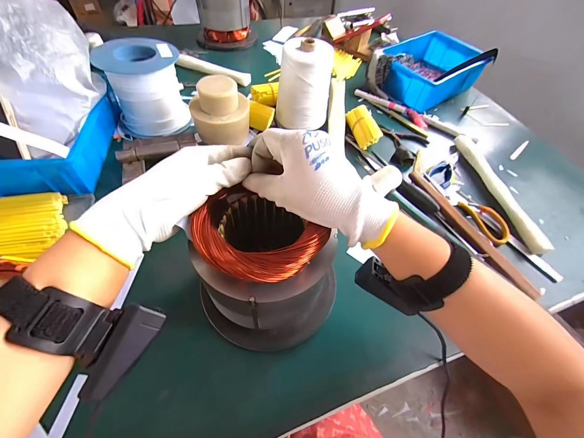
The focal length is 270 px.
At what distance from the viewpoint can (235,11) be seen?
79.0 cm

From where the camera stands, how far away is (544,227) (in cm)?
52.5

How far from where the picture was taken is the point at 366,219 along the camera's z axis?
8.61 inches

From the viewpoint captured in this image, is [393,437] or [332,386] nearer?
[332,386]

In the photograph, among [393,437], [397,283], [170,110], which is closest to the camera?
[397,283]

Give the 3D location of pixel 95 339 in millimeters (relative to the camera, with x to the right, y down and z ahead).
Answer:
(-142, 88, 194)

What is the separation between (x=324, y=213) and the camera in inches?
9.02

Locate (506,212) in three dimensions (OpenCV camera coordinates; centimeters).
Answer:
(42.0, -1.3, 52.1)

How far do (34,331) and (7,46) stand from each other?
1.461ft

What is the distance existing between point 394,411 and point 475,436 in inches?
11.83

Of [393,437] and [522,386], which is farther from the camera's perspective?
[393,437]

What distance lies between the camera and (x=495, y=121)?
0.70 metres

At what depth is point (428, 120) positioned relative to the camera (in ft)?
2.22

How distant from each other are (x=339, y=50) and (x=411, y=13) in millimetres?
1232

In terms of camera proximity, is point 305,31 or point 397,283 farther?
point 305,31

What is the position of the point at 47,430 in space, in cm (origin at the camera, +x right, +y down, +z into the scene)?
(-26.4, 22.9, 28.9)

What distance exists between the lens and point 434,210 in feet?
1.62

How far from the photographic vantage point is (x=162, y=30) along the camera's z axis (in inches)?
46.07

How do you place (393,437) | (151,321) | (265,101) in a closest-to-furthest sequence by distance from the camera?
(151,321) → (265,101) → (393,437)

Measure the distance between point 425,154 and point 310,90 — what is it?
32.1cm

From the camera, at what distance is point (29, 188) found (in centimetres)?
44.9

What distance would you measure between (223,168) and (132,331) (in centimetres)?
15.2

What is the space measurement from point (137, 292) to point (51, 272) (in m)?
0.23
